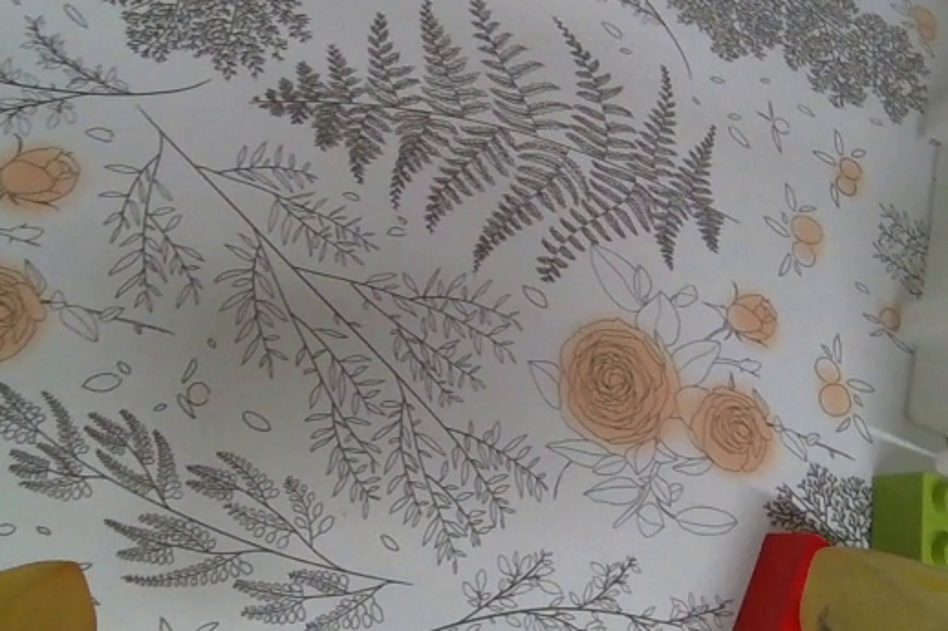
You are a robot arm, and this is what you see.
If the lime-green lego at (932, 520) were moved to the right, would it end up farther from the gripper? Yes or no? Yes
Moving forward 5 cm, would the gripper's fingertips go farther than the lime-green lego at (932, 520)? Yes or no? No
